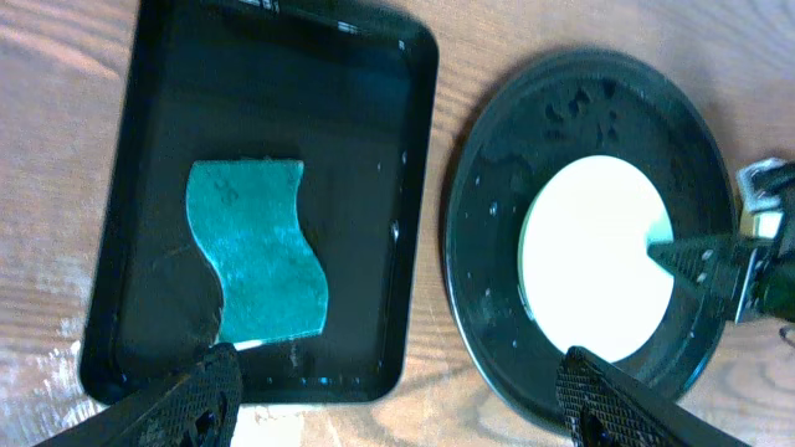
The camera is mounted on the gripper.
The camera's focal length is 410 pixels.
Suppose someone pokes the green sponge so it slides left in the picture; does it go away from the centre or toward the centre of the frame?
away from the centre
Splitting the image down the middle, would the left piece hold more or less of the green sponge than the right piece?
more
